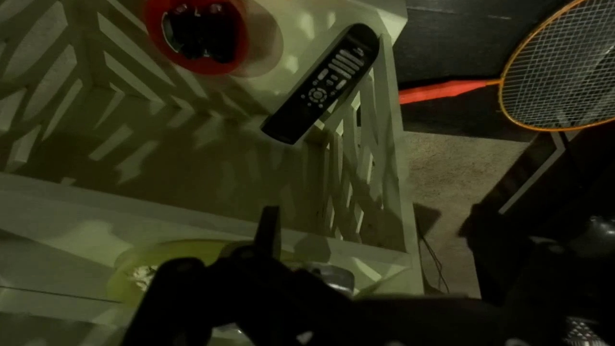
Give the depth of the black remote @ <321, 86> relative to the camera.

19.2 inches.

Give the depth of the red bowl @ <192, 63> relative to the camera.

17.5 inches.

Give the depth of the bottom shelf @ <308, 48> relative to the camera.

18.5 inches.

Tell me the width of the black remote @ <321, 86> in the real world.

2.1 inches.

